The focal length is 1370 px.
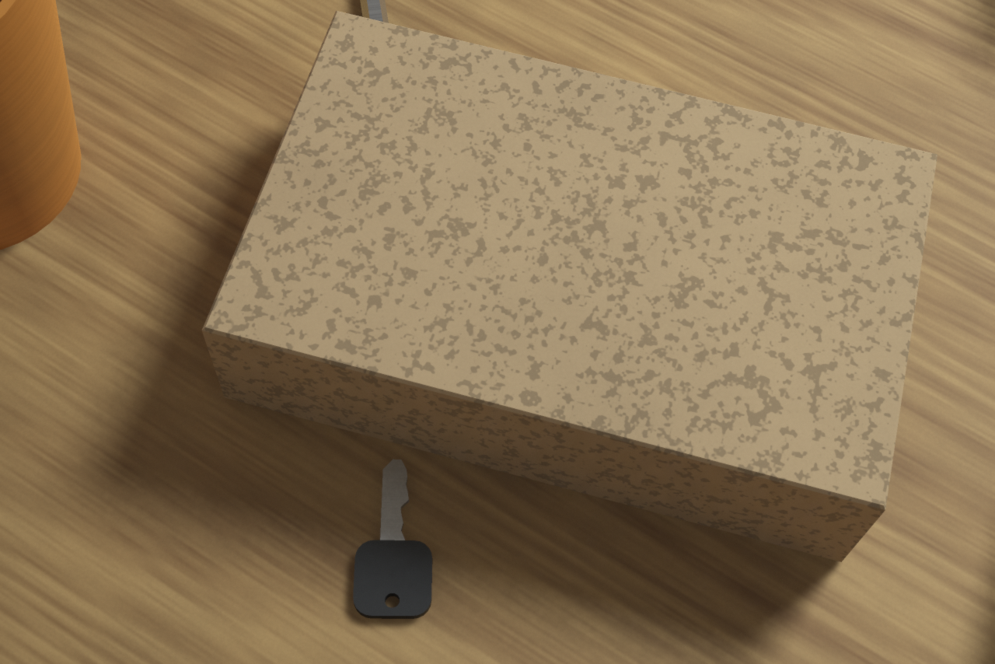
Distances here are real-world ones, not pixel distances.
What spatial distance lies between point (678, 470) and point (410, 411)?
7.3 cm

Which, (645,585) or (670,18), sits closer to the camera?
(645,585)

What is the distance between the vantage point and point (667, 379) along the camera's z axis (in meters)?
0.35

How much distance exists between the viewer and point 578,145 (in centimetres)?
38.6

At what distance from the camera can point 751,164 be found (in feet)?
1.26

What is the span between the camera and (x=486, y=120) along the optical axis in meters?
0.39

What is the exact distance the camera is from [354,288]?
363mm

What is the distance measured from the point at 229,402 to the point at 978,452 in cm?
21.6

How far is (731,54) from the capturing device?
1.503 ft

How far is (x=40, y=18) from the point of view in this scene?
0.35 meters

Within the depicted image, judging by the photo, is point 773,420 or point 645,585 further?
point 645,585

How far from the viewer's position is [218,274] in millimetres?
413

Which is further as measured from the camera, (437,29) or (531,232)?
(437,29)

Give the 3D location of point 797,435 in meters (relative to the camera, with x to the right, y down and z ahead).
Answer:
(0.076, 0.026, 0.348)

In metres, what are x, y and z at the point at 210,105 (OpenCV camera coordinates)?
(-0.092, -0.073, 0.441)

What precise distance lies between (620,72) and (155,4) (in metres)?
0.16

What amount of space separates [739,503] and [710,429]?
26mm
